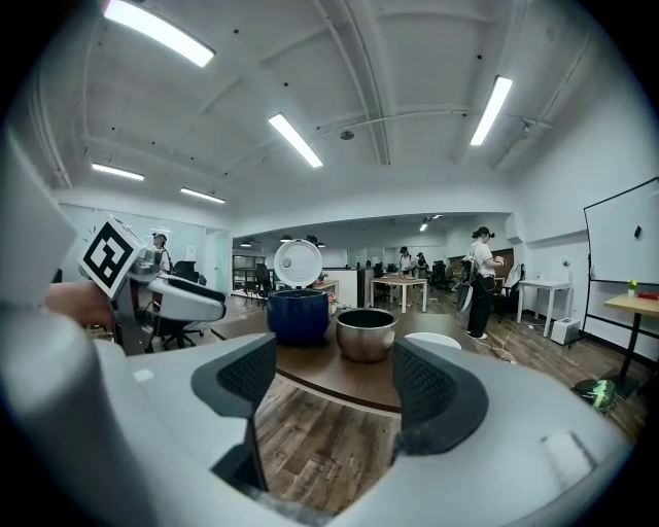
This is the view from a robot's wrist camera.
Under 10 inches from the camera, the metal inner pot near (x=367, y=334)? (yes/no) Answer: No
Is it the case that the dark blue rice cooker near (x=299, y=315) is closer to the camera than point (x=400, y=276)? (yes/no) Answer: Yes
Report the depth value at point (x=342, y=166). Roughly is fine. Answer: 349 centimeters
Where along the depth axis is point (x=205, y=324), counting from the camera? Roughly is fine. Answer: 226 centimeters
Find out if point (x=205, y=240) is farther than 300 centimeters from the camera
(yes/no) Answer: Yes
